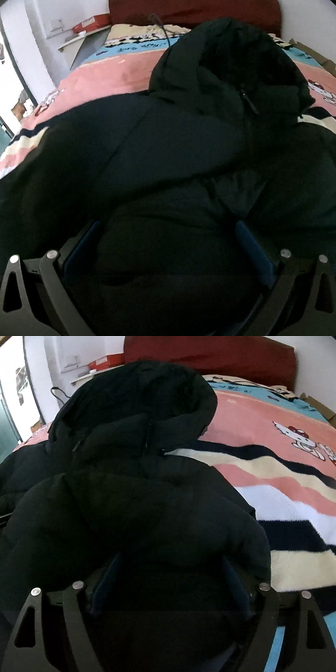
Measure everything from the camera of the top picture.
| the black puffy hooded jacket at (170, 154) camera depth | 5 inches |
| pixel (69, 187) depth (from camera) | 4 inches |
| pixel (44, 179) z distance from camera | 4 inches |
